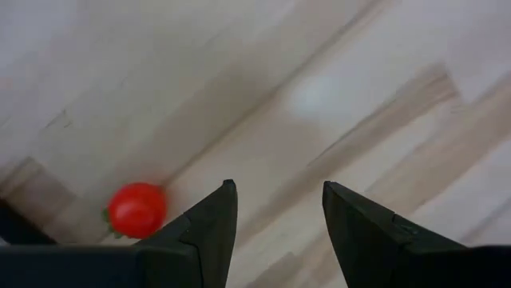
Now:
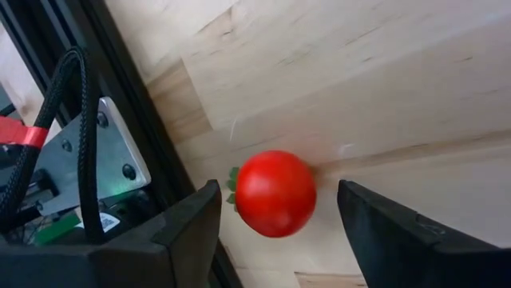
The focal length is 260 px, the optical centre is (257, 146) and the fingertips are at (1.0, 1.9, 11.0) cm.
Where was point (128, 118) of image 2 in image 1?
out of view
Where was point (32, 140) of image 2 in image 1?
out of view
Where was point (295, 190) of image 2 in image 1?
[152, 202]
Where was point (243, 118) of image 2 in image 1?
[102, 176]
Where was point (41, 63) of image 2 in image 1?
out of view
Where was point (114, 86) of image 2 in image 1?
out of view
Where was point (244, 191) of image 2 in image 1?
[117, 217]
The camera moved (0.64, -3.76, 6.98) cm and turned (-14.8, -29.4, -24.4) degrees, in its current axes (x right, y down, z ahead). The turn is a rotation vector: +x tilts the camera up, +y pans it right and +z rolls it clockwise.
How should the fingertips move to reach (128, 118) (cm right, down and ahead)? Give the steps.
In image 1: out of view, so can't triangulate
Depth ≈ 13.2 cm
Right of the camera = (x - centre x) × depth / focal length = (128 - 257) × 13.2 / 260 = -6.5 cm
Down from the camera = (y - centre y) × depth / focal length = (118 - 146) × 13.2 / 260 = -1.4 cm
From the fingertips = (right, down, depth) - fingertips = (-6.5, -1.4, 13.2) - (1.0, 1.9, 11.0) = (-7.5, -3.3, 2.2) cm
Between the fingers? no
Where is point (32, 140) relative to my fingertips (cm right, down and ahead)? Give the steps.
In image 1: out of view, so can't triangulate
Depth ≈ 12.2 cm
Right of the camera ≈ -10.8 cm
Down from the camera ≈ -0.3 cm
From the fingertips = (right, down, depth) - fingertips = (-10.8, -0.3, 12.2) - (1.0, 1.9, 11.0) = (-11.8, -2.2, 1.2) cm
Between the fingers? no
